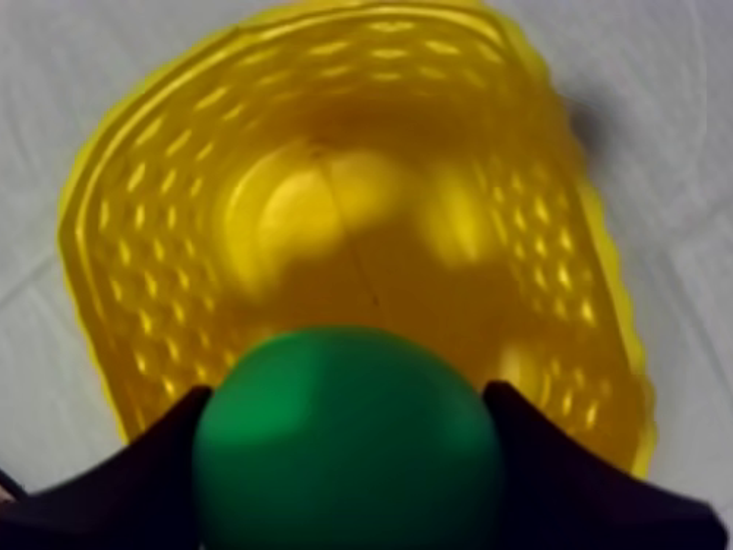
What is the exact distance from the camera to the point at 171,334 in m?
0.229

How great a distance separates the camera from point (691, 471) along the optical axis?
0.855ft

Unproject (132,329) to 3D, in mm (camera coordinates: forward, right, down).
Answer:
(207, -91, 21)

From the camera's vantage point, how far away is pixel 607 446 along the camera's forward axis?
0.601ft

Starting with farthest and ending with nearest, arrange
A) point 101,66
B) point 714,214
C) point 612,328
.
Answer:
point 101,66
point 714,214
point 612,328

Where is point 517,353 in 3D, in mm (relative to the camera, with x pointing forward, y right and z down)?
(266, 72, 38)

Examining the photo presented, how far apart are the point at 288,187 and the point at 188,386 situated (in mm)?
108

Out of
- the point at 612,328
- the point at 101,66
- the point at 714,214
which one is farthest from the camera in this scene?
the point at 101,66

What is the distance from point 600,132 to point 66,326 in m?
0.311

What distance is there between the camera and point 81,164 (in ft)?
0.589

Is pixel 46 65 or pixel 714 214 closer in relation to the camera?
pixel 714 214

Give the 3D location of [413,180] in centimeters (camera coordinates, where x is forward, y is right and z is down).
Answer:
(26.9, 2.2, -4.5)

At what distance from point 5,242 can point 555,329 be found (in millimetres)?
315

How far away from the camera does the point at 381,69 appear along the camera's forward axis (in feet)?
0.725

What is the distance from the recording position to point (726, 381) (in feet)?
0.844

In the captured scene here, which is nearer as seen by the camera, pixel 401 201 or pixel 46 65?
pixel 401 201

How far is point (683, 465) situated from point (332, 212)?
231 millimetres

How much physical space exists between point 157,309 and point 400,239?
0.384 ft

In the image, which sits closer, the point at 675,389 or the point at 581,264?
the point at 581,264

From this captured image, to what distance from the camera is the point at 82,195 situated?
7.25 inches

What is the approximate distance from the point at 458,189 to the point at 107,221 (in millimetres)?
157

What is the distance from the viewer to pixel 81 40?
292mm

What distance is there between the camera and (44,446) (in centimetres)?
30.5
